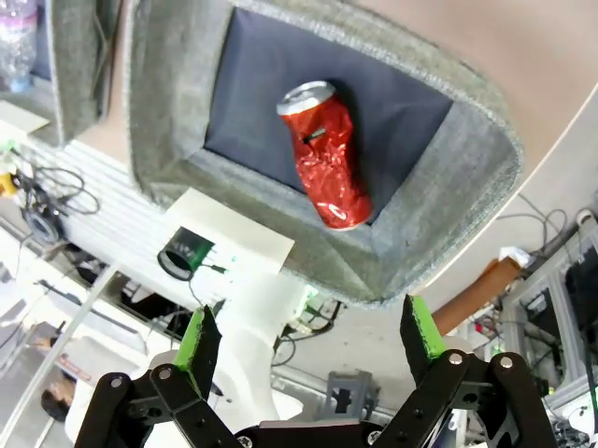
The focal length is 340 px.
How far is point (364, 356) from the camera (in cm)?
206.9
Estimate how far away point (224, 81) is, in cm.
29.8
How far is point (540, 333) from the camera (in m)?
1.114
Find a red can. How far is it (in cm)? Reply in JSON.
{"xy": [316, 117], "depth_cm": 25.5}
